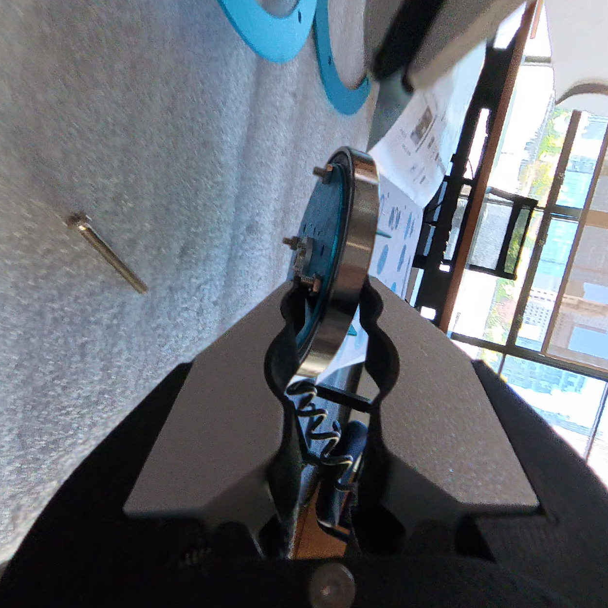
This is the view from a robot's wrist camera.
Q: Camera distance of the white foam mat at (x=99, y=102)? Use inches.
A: approx. 4.7 in
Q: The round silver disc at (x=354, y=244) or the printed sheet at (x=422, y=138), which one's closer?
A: the round silver disc
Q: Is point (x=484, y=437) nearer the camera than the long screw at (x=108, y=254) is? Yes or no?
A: yes
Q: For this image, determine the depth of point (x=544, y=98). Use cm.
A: approx. 321.0 cm
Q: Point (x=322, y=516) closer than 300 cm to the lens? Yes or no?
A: yes
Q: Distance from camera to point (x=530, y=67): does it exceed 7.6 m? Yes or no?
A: no
